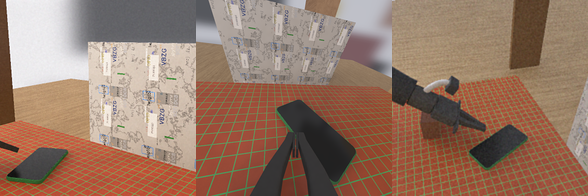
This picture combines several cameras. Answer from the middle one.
- Give me the range from the camera to the phone at (319, 138).
- 152 mm.
- Give me the range from the camera to the spot at pixel (276, 20).
- 443 mm.
- Give me the range from the camera to the spot at pixel (294, 71).
- 635 mm.
